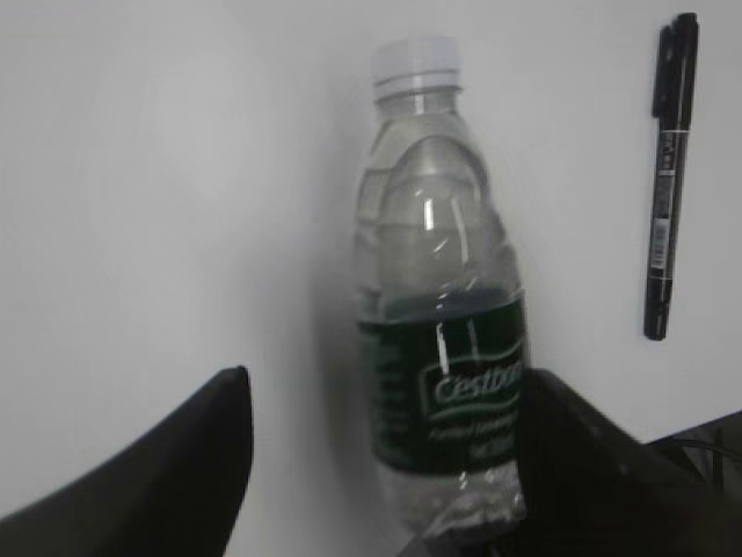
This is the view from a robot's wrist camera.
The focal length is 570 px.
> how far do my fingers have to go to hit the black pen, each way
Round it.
I can touch the black pen with my fingertips by moving 0.12 meters right, 0.07 meters up and 0.15 meters forward.
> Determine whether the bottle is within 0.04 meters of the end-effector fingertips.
No.
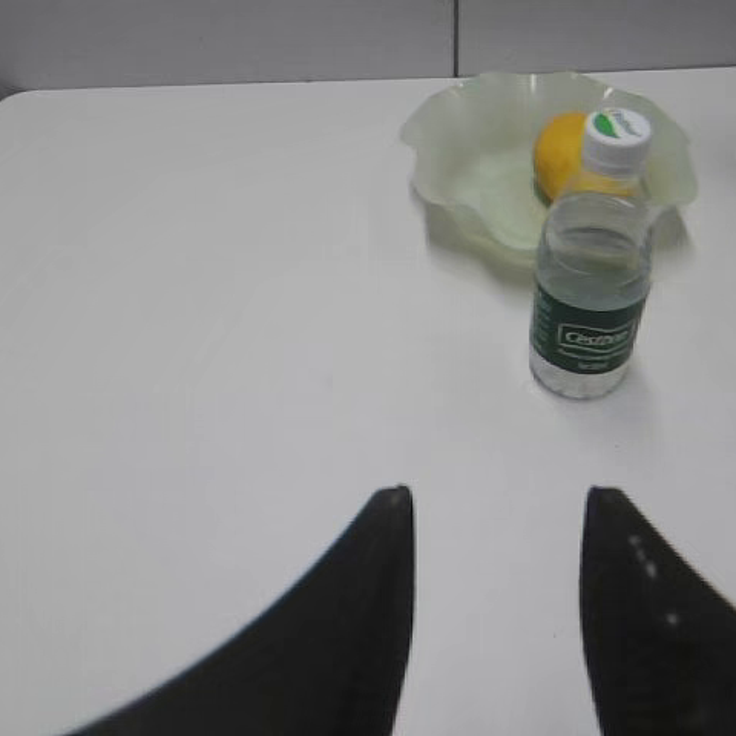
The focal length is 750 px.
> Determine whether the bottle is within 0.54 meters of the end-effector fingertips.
Yes.
